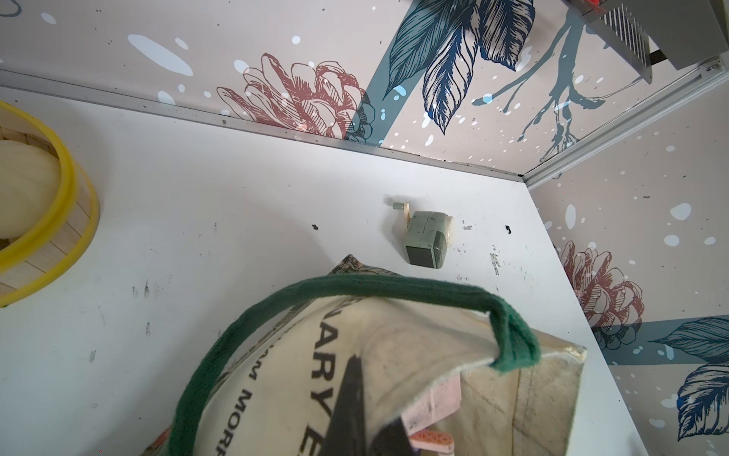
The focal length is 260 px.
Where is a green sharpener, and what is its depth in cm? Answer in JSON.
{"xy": [428, 241], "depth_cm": 37.9}
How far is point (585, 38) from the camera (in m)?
0.431
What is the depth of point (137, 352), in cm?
24.0
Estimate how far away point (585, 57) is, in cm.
46.7
